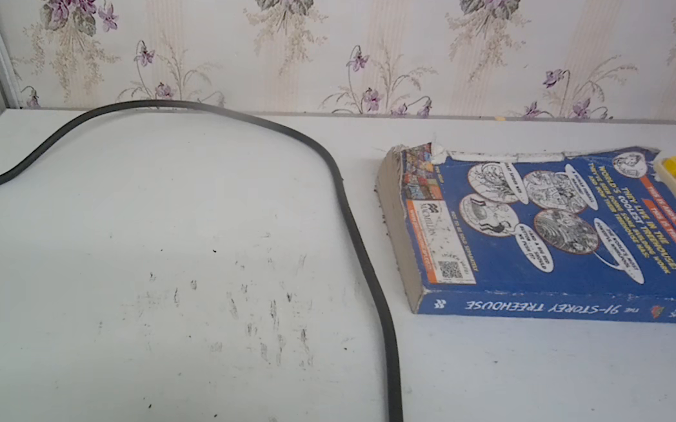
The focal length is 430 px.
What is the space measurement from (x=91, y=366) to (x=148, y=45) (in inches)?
13.52

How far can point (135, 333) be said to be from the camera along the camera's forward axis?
0.241m

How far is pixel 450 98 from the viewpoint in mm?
530

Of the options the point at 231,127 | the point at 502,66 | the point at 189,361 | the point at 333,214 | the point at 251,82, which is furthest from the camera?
the point at 502,66

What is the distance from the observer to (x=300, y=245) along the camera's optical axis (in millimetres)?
316

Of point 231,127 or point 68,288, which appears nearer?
point 68,288

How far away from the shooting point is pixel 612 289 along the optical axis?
29.2cm

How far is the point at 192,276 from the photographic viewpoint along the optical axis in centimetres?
27.9

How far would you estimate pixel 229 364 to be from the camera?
23.8 centimetres

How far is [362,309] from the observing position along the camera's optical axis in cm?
28.2

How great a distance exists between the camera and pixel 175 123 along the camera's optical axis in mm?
417

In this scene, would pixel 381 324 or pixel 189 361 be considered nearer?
pixel 189 361

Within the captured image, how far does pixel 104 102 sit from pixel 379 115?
32.2 cm

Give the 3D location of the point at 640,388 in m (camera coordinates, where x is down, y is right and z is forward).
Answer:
(0.090, 0.158, 0.274)

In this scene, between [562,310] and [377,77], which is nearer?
[562,310]

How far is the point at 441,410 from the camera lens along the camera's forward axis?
0.243m

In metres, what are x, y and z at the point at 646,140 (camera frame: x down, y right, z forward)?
(-0.066, 0.293, 0.497)

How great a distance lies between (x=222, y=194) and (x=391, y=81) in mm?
255

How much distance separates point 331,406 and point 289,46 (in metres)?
0.359

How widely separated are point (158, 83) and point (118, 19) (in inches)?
2.91

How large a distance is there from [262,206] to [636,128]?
0.403 m

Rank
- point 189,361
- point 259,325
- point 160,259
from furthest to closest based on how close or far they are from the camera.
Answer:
point 160,259 > point 259,325 > point 189,361

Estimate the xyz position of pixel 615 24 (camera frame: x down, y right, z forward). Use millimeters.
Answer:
(-183, 280, 521)
